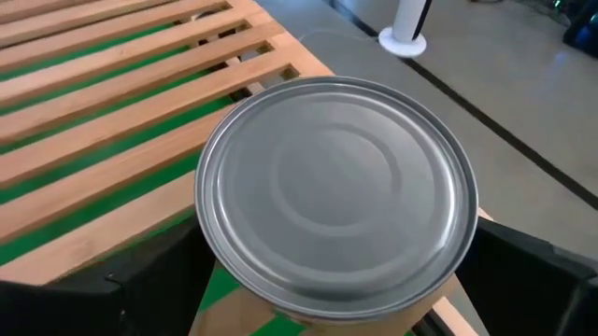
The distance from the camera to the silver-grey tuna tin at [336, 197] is 3 in.
